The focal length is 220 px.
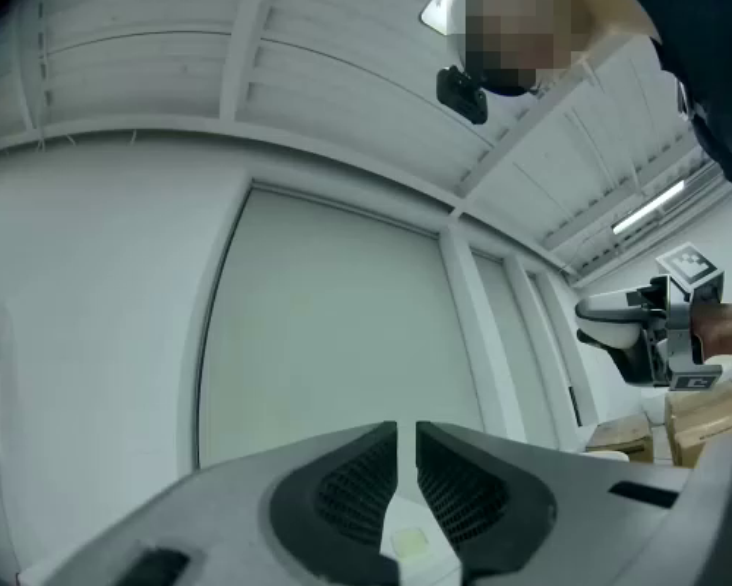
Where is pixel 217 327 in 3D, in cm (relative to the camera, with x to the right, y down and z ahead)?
(-68.6, 14.3, 94.4)

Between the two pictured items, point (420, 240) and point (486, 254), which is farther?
point (486, 254)

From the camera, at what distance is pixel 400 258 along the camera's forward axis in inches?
66.67

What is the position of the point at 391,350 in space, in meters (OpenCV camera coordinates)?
(0.142, 0.332, 1.230)

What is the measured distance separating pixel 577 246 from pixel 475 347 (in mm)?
3276

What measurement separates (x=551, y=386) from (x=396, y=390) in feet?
5.691

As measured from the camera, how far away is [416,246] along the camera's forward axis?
6.130 feet

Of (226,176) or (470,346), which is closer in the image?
(226,176)

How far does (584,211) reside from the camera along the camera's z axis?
6.856ft

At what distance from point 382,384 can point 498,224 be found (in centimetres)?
214.6

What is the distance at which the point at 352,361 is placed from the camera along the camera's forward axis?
110.8 centimetres

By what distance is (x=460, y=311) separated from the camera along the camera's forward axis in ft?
5.282

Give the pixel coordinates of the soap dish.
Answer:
[410, 544]

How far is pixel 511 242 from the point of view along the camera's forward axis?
7.965 ft

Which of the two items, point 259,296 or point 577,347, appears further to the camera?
point 577,347

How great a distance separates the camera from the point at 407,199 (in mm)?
1816

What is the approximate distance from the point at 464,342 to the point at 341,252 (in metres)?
1.091

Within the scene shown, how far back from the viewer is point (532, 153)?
1589 mm
